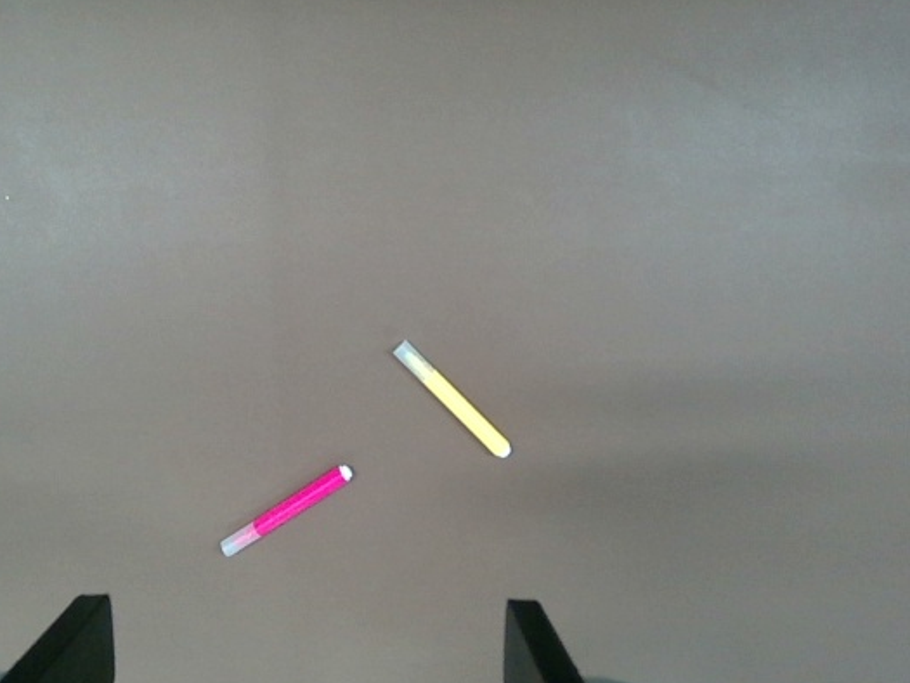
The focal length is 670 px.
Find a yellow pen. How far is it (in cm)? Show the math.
Pixel: (437, 385)
Edges: (399, 346), (508, 455)
Size in the image = sqrt((508 - 399)^2 + (455 - 346)^2) = 154 px
Actual size: about 13.4 cm
Depth = focal length * actual size / size in the image = 670 * 13.4 / 154 = 58.3 cm
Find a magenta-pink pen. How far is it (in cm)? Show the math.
Pixel: (338, 477)
Edges: (222, 550), (351, 469)
Size in the image = sqrt((351 - 222)^2 + (550 - 469)^2) = 152 px
Actual size: about 13.9 cm
Depth = focal length * actual size / size in the image = 670 * 13.9 / 152 = 61.3 cm
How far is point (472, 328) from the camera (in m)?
0.566
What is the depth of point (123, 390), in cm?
57.7
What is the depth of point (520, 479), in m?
0.589
